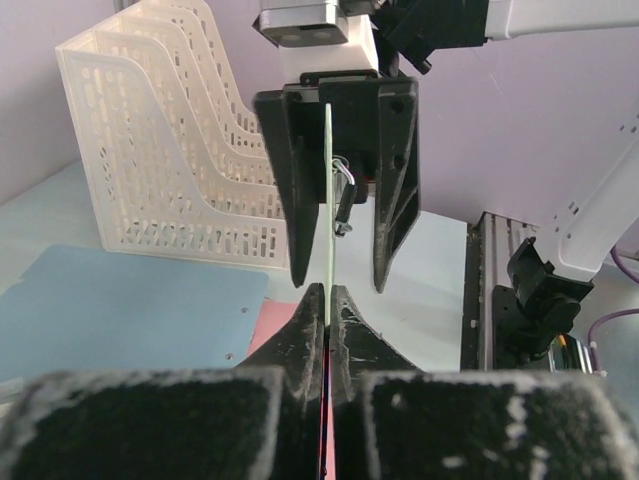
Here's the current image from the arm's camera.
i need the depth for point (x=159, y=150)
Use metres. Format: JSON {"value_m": 0.511}
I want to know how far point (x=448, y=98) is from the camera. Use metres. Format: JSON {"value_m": 0.722}
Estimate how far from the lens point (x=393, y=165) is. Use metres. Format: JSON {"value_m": 0.256}
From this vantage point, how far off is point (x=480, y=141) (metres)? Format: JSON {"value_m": 0.746}
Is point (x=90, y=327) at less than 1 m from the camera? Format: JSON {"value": true}
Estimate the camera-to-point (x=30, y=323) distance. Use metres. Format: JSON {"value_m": 0.502}
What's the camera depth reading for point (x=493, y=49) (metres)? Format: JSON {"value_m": 0.660}
